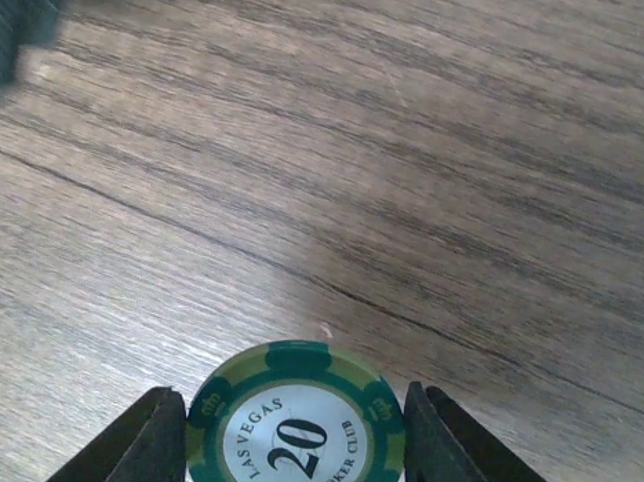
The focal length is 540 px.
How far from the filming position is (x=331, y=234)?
0.14 meters

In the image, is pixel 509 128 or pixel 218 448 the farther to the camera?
pixel 509 128

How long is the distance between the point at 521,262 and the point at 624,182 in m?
0.03

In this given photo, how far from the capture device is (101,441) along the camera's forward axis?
0.07 meters

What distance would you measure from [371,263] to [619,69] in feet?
0.24

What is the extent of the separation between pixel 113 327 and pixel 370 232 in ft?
0.25

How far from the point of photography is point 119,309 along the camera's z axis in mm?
145

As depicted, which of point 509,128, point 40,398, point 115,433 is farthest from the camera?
point 40,398

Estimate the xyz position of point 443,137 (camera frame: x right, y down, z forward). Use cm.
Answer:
(2.9, -2.5, 13.1)

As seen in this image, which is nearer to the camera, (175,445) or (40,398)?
(175,445)

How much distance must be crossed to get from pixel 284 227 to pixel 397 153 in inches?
1.33

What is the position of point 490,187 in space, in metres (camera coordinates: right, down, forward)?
(0.040, -0.013, 0.131)

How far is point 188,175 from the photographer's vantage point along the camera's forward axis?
0.14m

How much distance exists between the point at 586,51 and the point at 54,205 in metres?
0.14

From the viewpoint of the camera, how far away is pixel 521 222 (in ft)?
0.43

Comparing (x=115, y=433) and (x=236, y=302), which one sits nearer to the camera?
(x=115, y=433)

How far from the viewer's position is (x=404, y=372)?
0.14 meters

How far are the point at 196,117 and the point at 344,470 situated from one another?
9.2cm

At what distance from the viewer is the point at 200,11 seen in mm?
136

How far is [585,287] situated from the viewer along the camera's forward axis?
130mm

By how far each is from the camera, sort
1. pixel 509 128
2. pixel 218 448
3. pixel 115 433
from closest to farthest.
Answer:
pixel 115 433 < pixel 218 448 < pixel 509 128

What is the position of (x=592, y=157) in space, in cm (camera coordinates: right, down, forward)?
(6.2, -1.9, 12.8)

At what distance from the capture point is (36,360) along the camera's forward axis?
150 millimetres
